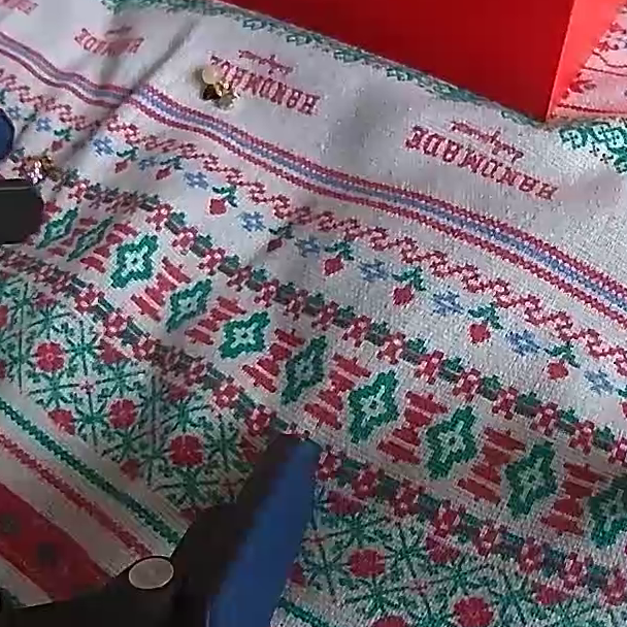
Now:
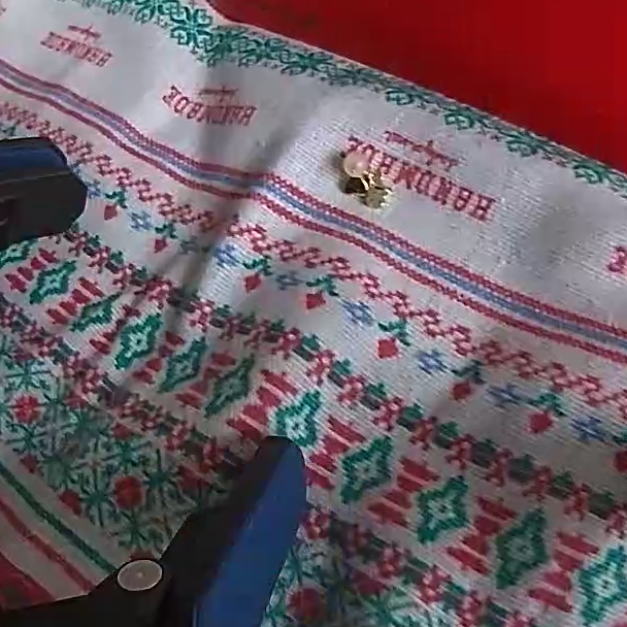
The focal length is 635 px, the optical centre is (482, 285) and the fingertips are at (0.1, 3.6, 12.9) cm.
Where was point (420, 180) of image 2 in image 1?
[263, 86]
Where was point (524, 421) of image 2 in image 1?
[320, 265]
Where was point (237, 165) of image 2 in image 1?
[125, 84]
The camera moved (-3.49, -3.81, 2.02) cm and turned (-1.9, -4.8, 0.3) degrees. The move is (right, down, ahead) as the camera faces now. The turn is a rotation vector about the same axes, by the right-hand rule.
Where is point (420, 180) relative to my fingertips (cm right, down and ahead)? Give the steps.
In image 1: (263, 86)
Lens distortion: too large to triangulate
Estimated depth ≈ 15.5 cm
Right of the camera = (x - centre x) × depth / focal length = (420 - 482) × 15.5 / 635 = -1.5 cm
Down from the camera = (y - centre y) × depth / focal length = (180 - 285) × 15.5 / 635 = -2.6 cm
From the fingertips = (right, down, depth) - fingertips = (-1.5, -2.6, 15.5) - (0.1, 3.6, 12.9) = (-1.6, -6.2, 2.6) cm
Between the fingers? no
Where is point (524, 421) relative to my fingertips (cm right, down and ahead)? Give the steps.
In image 1: (320, 265)
Lens distortion: small
Corrected for the turn = (320, 265) rotated by (1.9, 4.8, -0.3) degrees = (375, 245)
Disparity in y = 245 - 421 = -176 px
Pixels from centre = 245 - 285 = -40 px
Depth = (focal length × move down - pixels from centre × move ahead) / disparity = (635 × (-3.81) - (-40) × 2.02) / (-176) = (-2419.35 - (-80.8)) / (-176) = -2338.55 / (-176) = 13.3 cm
Right of the camera = (x - centre x) × depth / focal length = (524 - 482) × 13.3 / 635 = 0.9 cm
Down from the camera = (y - centre y) × depth / focal length = (421 - 285) × 13.3 / 635 = 2.8 cm
From the fingertips = (right, down, depth) - fingertips = (0.9, 2.8, 13.3) - (0.1, 3.6, 12.9) = (0.8, -0.8, 0.4) cm
Between the fingers? maybe
